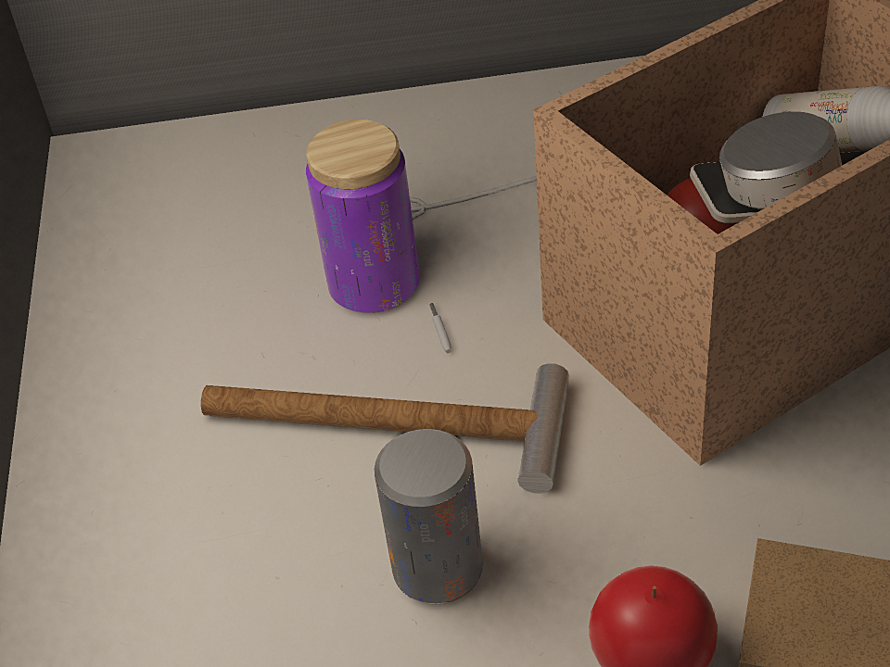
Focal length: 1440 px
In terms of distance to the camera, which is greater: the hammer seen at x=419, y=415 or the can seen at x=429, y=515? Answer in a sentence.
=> In this photo, of the hammer seen at x=419, y=415 and the can seen at x=429, y=515, the more distant one is the hammer.
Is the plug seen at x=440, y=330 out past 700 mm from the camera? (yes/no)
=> Yes.
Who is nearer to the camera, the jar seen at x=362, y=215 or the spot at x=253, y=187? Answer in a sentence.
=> In the comparison between the jar seen at x=362, y=215 and the spot at x=253, y=187, the closer to the camera is the jar seen at x=362, y=215.
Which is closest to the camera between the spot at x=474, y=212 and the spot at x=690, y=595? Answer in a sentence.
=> Of the two, the spot at x=474, y=212 and the spot at x=690, y=595, the one nearest the camera is the spot at x=690, y=595.
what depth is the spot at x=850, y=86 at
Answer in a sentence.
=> The spot at x=850, y=86 sits 1192 mm from the camera.
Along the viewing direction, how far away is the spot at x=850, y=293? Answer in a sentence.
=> The image puts the spot at x=850, y=293 at a depth of 1072 mm.
